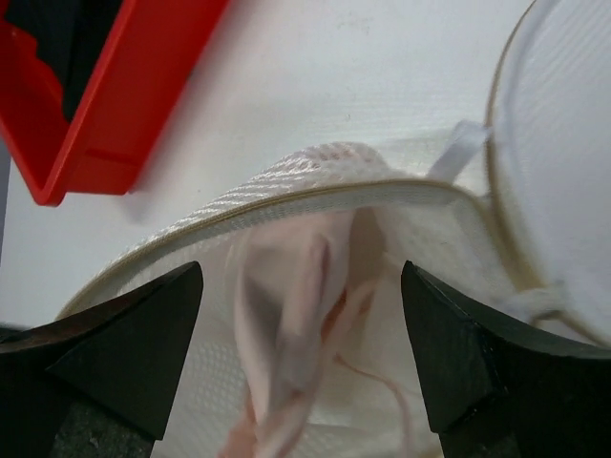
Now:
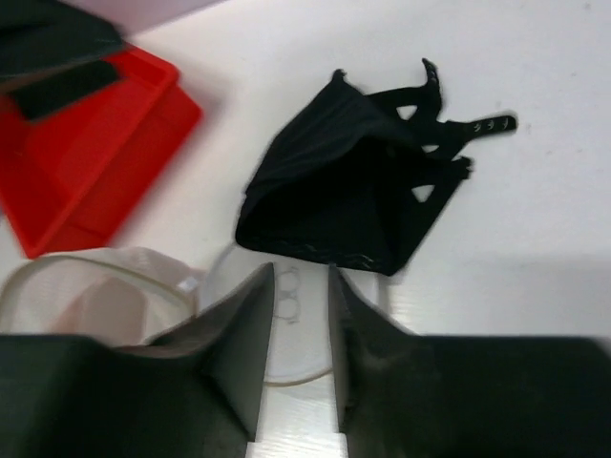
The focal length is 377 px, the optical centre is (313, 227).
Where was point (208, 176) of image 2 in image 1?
[277, 65]
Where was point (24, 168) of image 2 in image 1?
[23, 56]
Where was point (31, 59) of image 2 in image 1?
out of view
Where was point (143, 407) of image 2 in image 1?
on the gripper
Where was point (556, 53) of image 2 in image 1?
out of view
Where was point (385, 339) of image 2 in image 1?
on the gripper
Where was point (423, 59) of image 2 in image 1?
out of view
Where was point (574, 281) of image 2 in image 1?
out of view
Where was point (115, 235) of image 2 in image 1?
[151, 157]
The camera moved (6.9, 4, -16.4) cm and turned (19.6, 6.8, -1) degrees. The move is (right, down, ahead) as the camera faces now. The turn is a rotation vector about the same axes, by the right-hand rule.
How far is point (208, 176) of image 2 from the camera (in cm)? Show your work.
Same point in image 1: (277, 65)
Lens distortion: small
Without the rotation = (277, 65) rotated by (-19.6, -6.8, 1) degrees = (237, 201)
Disparity in x = 237 - 208 = 29 px
Pixels from centre = 237 - 313 = -76 px
Depth = (focal length × move right - pixels from centre × move ahead) / disparity = (377 × 6.9 - (-76) × (-16.4)) / 29 = (2601.3 - 1246.4) / 29 = 1354.9 / 29 = 46.7 cm
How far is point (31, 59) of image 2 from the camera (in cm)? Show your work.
Same point in image 1: out of view, so can't triangulate
Depth ≈ 19.0 cm
